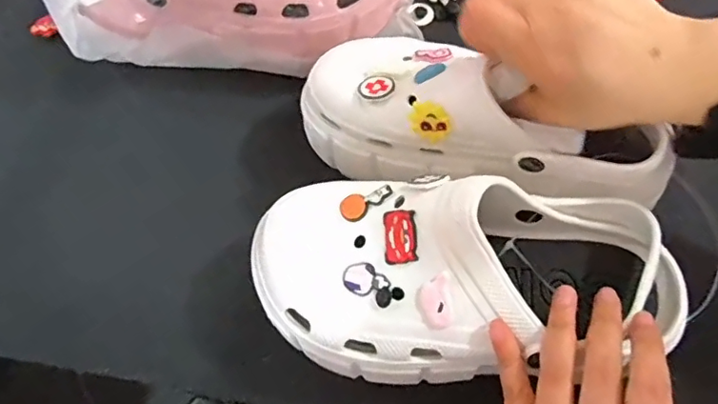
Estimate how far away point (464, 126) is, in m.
0.311
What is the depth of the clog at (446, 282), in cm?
31.8
